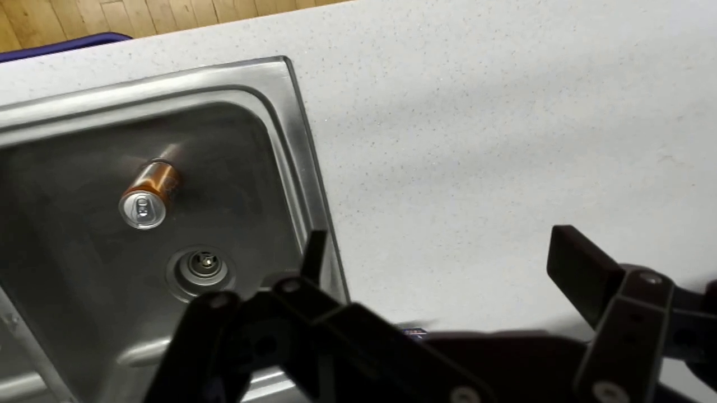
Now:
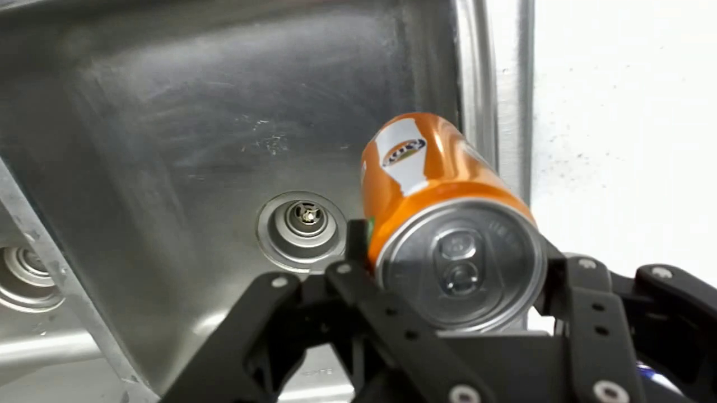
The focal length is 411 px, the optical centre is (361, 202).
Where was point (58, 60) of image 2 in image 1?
[6, 170]
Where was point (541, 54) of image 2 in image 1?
[322, 159]
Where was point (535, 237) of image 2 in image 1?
moved
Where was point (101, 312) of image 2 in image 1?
[44, 348]
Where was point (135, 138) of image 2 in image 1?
[65, 217]
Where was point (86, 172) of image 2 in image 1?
[28, 246]
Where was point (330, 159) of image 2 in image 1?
[217, 220]
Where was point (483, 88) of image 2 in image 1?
[293, 179]
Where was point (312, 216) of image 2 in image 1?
[210, 261]
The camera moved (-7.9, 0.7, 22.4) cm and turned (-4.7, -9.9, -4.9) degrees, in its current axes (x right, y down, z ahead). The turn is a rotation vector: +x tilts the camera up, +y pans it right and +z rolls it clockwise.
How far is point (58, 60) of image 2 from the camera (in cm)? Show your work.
Same point in image 1: (6, 170)
Lens distortion: small
Without the rotation = (6, 170) rotated by (4.7, 9.9, 4.9) degrees = (116, 117)
Shift in x = 116 − 58 = 58 px
Pixels from centre = 116 − 361 = -245 px
Depth = (focal length × move right − pixels from centre × move ahead) / shift = (411 × (-7.9) − (-245) × 22.4) / 58 = (-3246.9 − (-5488)) / 58 = 2241.1 / 58 = 38.6 cm
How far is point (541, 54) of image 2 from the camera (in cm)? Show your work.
Same point in image 1: (322, 159)
Lens distortion: small
Without the rotation = (322, 159) rotated by (4.7, 9.9, 4.9) degrees = (398, 124)
Shift in x = 398 − 541 = -143 px
Pixels from centre = 398 − 361 = 37 px
Depth = (focal length × move right − pixels from centre × move ahead) / shift = (411 × (-7.9) − 37 × 22.4) / (-143) = (-3246.9 − 828.8) / (-143) = -4075.7 / (-143) = 28.5 cm
